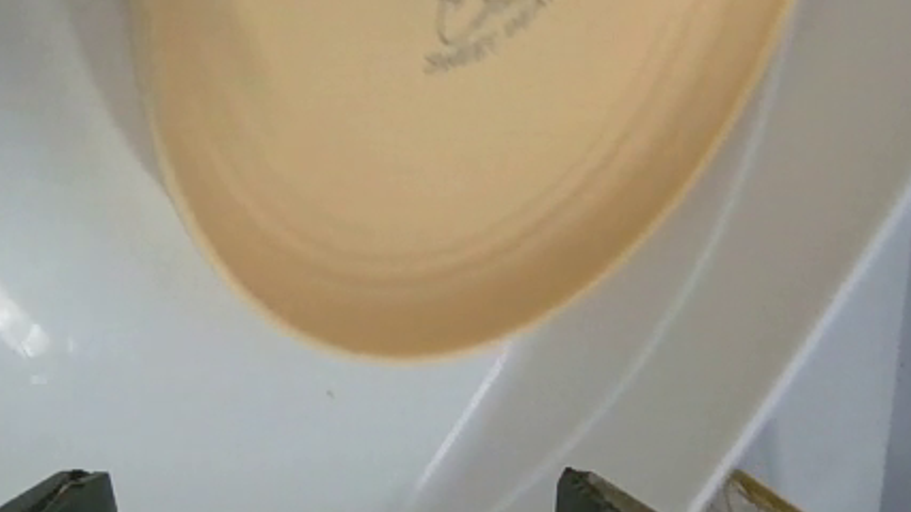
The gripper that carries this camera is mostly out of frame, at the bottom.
To be in line with the yellow plate at pixel (457, 37), the fingertips should slide 3.0 cm right.
The gripper's remaining advance to be level with the yellow plate at pixel (457, 37) is 13.8 cm.
